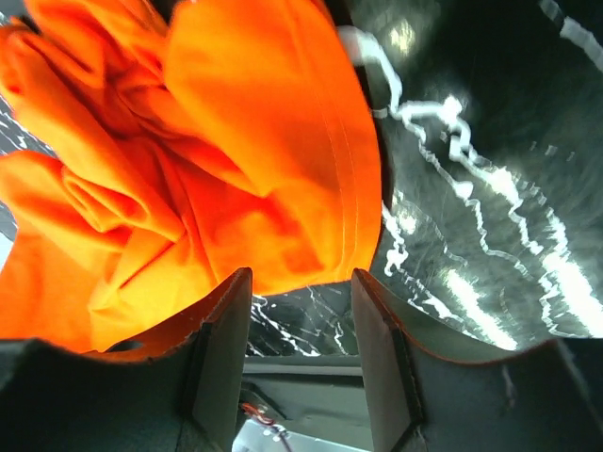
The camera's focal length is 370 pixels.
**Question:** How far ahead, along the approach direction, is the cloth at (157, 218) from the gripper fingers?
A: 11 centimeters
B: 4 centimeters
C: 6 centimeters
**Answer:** B

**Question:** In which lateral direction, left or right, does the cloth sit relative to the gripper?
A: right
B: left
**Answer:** B

